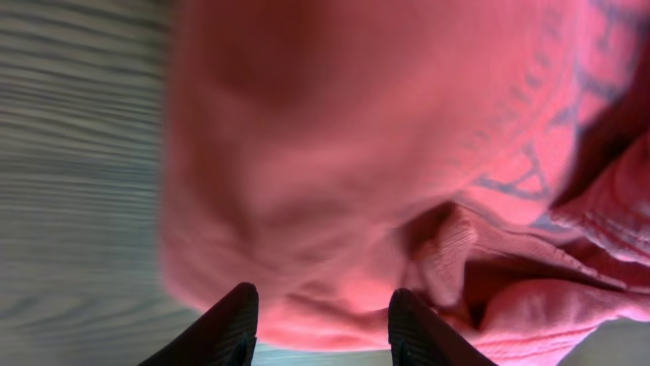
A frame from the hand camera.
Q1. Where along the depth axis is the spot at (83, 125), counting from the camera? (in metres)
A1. ~0.127 m

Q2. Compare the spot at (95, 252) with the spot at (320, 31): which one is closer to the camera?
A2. The spot at (320, 31)

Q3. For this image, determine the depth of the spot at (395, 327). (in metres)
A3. ~0.088 m

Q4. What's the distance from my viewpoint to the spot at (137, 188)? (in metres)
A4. ~0.145 m

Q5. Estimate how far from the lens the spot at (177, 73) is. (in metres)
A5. ~0.119 m

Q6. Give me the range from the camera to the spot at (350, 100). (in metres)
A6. ~0.121 m

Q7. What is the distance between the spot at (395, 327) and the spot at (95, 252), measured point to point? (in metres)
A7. ~0.155 m

